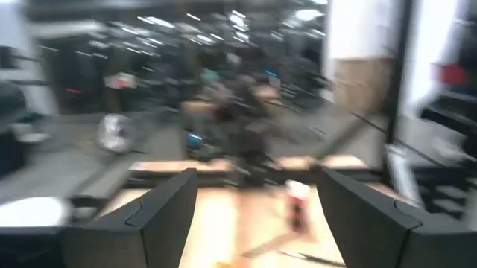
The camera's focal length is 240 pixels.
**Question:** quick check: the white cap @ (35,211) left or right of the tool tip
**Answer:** left

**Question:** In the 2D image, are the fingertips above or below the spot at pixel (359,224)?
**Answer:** above

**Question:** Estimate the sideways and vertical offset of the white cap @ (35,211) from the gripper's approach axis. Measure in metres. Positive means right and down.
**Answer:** [-0.272, 0.139]

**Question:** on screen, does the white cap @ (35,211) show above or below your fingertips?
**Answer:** below

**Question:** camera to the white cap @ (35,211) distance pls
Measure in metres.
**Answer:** 0.305

